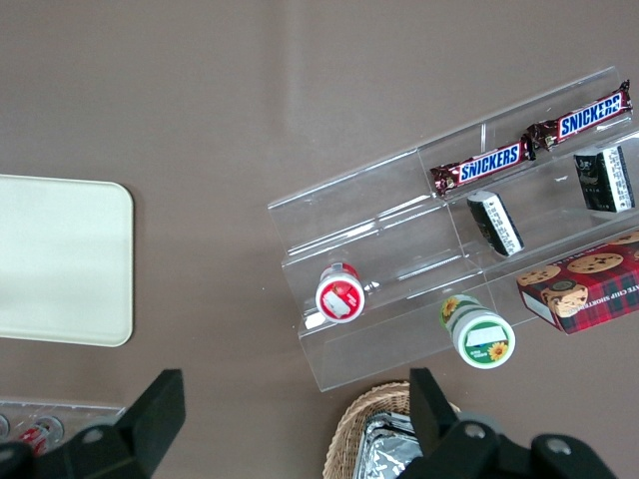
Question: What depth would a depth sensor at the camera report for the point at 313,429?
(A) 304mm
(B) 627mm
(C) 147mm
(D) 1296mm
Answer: B

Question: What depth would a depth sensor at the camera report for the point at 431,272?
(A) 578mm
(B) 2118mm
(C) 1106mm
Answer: A

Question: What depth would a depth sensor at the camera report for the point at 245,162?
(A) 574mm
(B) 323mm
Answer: A

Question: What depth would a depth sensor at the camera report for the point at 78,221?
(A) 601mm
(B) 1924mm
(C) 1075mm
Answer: A

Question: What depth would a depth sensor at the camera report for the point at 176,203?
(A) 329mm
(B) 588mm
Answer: B

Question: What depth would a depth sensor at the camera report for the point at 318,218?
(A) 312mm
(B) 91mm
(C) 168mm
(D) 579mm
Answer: D

